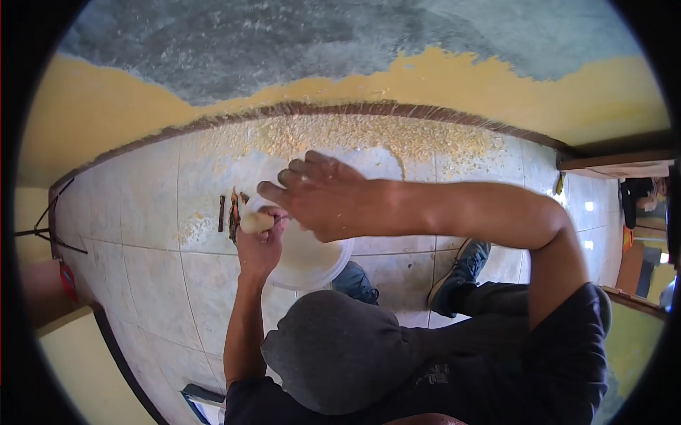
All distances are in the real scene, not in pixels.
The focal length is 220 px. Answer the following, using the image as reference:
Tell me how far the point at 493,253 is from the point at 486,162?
30.1 cm

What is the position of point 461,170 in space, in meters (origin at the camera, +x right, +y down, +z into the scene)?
(0.333, -0.128, 0.578)

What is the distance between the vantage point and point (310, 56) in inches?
11.30

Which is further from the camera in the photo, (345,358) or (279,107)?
(279,107)

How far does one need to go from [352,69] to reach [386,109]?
198 mm

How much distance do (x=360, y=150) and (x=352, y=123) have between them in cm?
8.1

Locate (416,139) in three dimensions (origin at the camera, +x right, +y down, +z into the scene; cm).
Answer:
(18.6, -20.7, 56.3)

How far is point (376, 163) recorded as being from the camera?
562 mm

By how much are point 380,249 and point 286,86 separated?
45.6 cm

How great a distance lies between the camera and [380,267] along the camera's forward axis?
22.71 inches

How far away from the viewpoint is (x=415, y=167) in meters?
0.570

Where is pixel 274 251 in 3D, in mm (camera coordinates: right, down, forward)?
(-114, 58, 319)

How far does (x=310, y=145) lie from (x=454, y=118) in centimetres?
41.4

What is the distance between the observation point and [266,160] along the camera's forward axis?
54.6 cm

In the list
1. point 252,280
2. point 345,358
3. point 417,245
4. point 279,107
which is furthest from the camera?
point 417,245

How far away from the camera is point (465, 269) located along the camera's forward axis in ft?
1.690

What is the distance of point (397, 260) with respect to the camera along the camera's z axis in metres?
0.578

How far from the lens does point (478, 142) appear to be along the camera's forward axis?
22.65 inches

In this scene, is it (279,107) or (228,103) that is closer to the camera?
(228,103)

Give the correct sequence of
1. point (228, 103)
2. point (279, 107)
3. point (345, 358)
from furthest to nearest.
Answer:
point (279, 107)
point (228, 103)
point (345, 358)

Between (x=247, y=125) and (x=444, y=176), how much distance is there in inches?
22.80

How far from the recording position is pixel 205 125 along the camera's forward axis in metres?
0.493
